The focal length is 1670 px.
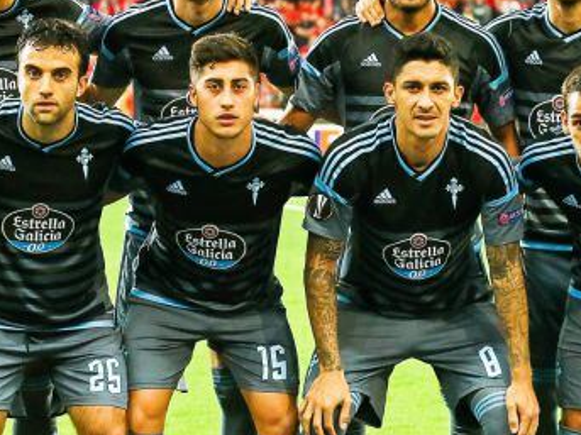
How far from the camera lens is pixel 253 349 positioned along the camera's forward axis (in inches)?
248

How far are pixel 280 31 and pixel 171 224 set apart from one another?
1.15m

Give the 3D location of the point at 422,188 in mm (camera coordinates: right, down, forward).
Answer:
(483, -105, 6217)

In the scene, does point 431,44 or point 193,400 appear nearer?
point 431,44

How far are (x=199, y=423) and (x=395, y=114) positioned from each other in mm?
3811

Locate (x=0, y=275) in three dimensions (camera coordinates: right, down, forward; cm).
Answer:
(-108, 21, 618)

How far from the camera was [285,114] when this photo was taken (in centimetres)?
692

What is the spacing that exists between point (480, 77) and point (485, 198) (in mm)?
796

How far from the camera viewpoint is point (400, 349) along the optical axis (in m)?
6.29

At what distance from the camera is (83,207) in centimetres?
617

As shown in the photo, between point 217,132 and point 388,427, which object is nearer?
point 217,132

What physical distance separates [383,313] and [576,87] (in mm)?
1095

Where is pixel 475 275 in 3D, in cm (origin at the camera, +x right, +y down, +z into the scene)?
(71, 22, 650)

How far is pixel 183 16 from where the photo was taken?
6864mm

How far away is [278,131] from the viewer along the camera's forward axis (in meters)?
6.31

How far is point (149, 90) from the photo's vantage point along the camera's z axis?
22.8ft

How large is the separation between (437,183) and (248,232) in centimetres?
72

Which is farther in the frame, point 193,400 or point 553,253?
point 193,400

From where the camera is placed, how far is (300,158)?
20.5ft

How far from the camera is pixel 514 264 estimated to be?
626 centimetres

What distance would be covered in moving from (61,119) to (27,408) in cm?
123
